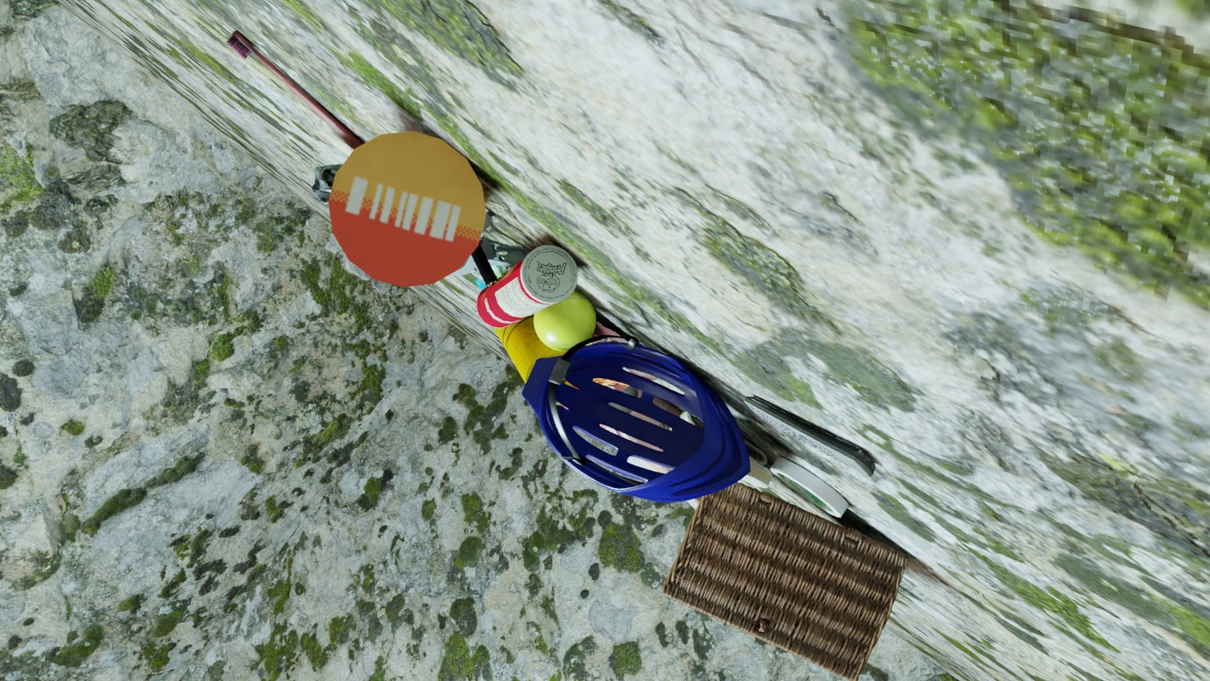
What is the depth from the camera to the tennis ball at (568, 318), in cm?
90.9
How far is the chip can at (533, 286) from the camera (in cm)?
86.3
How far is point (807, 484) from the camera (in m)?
0.985
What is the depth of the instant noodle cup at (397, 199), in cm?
76.3
